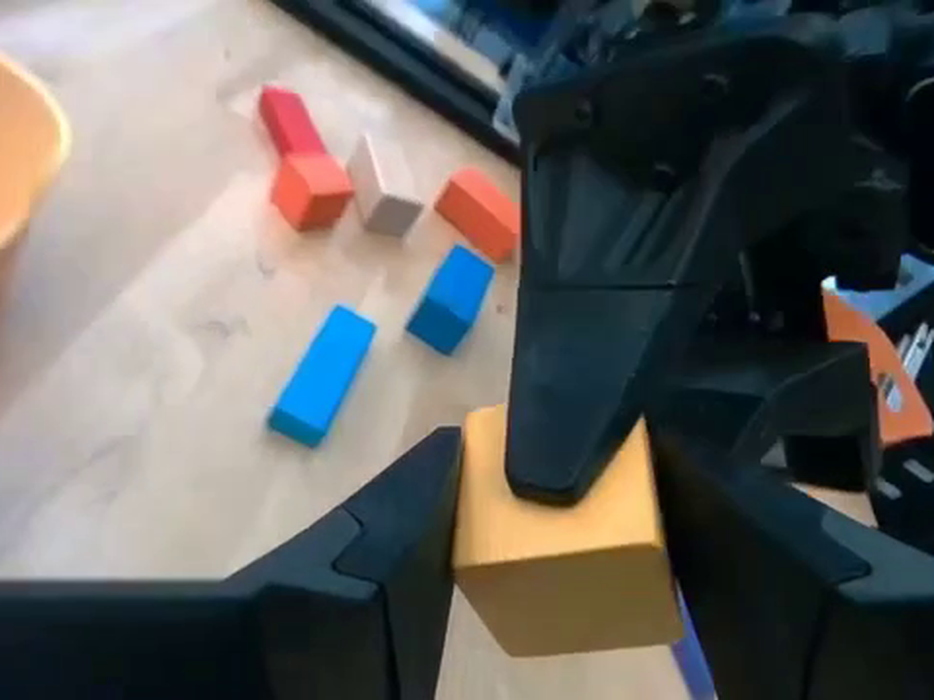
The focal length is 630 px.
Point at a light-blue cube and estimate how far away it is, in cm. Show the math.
Location: (446, 312)
Opposite edges: (429, 287), (477, 312)
Size in the image = sqrt((477 - 429)^2 + (312 - 287)^2) = 54 px
Physical size: about 3.0 cm
Depth = focal length * physical size / size in the image = 630 * 3.0 / 54 = 35.0 cm
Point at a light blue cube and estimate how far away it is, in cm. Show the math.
Location: (312, 397)
Opposite edges: (300, 363), (347, 388)
Size in the image = sqrt((347 - 300)^2 + (388 - 363)^2) = 53 px
Physical size: about 2.4 cm
Depth = focal length * physical size / size in the image = 630 * 2.4 / 53 = 28.5 cm
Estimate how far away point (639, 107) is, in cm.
10.9
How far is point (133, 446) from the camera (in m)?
0.241
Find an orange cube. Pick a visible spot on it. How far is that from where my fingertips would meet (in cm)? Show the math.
Where the fingertips would meet: at (560, 467), depth: about 11.0 cm
Orange cube: at (312, 191), depth: about 34.4 cm
Forward = object depth - fingertip depth = 34.4 - 11.0 = 23.4 cm
Right of the fingertips: about -11.4 cm
Down from the fingertips: about -11.0 cm
Total distance = sqrt(forward^2 + right^2 + down^2) = sqrt(23.4^2 + (-11.4)^2 + (-11.0)^2) = 28.3 cm
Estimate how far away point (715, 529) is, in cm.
8.3
